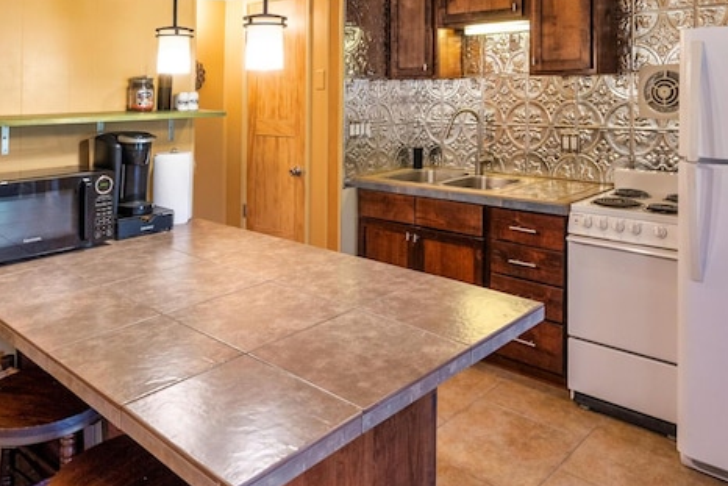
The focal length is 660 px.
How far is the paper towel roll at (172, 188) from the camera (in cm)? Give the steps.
Edges: (173, 150), (173, 225)
Physical span ≈ 32.3 cm
Span in the image = 225 - 150 = 75 px
Depth = focal length * physical span / span in the image = 660 * 32.3 / 75 = 284.2 cm
